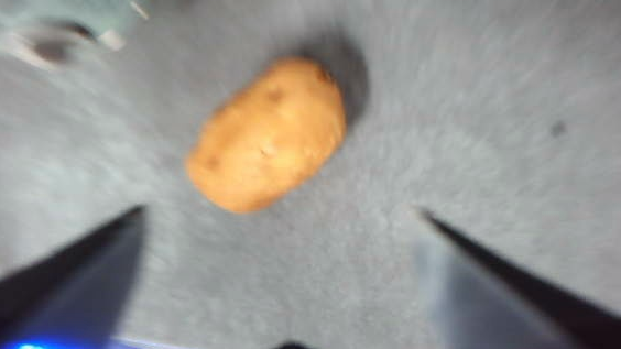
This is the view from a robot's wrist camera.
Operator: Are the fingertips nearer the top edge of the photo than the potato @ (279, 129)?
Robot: no
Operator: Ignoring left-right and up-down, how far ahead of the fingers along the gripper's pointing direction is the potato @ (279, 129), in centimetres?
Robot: roughly 10.1 centimetres
